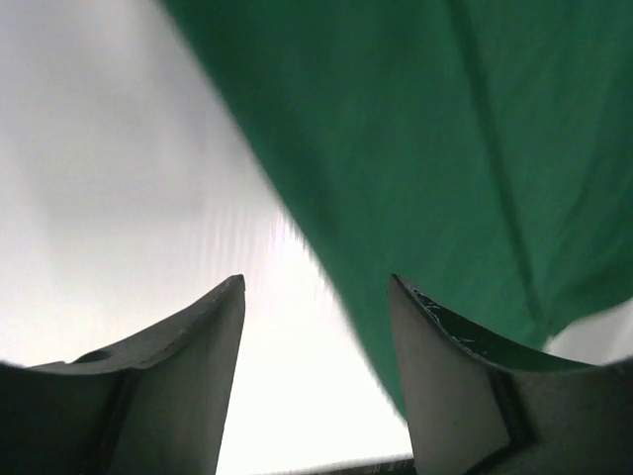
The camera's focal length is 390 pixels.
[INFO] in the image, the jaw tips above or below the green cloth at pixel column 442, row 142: Below.
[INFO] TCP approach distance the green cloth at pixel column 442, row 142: 7.8 centimeters.
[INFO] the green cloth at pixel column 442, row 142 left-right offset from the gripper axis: 6.5 centimeters right.
